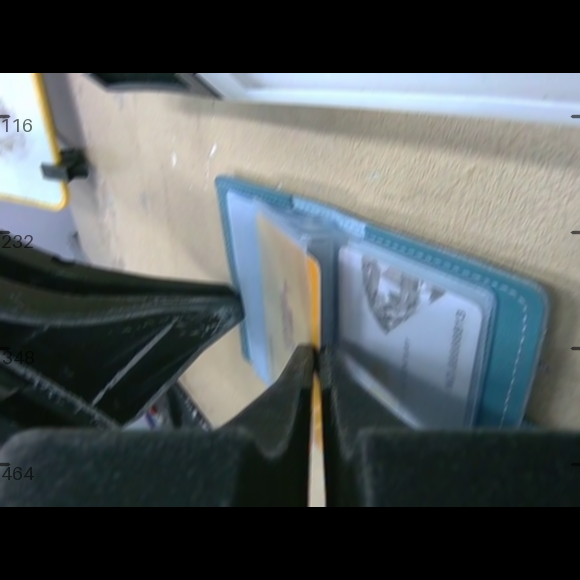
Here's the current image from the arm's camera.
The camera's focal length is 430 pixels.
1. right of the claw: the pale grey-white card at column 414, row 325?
Yes.
